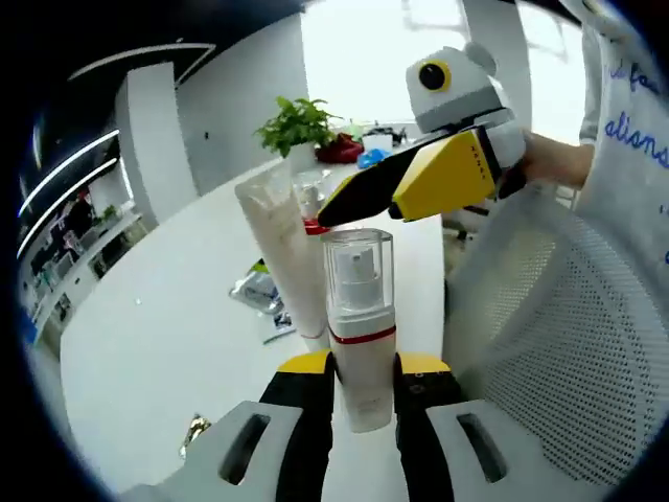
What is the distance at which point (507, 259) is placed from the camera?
0.668ft

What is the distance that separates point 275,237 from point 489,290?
23.1cm

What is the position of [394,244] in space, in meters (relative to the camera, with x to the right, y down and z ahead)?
(0.066, -0.023, 0.377)

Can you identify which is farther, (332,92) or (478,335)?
(332,92)

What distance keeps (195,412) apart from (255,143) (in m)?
2.745

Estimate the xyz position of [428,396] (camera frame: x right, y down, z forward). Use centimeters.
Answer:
(2.6, 5.0, 6.5)

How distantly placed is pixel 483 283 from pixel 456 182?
0.702ft

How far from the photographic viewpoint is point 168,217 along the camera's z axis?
186.2 cm

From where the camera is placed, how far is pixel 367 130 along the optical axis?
4.726 feet

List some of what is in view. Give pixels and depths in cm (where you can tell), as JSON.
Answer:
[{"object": "white mesh chair", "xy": [533, 345]}, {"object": "cream tube", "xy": [284, 246], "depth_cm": 14.5}, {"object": "white pump bottle", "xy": [359, 324], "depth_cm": 8.5}, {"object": "potted plant", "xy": [293, 120], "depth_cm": 81.5}, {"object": "white table", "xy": [157, 335]}]

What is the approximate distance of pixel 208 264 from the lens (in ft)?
1.289

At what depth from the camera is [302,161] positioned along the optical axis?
90.6 centimetres

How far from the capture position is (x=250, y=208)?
116 millimetres

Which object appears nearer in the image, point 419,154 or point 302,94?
point 419,154

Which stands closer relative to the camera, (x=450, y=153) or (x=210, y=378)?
(x=450, y=153)

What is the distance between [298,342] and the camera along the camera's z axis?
0.236 meters

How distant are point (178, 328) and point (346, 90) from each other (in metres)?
2.315

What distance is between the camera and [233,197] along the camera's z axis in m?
0.789
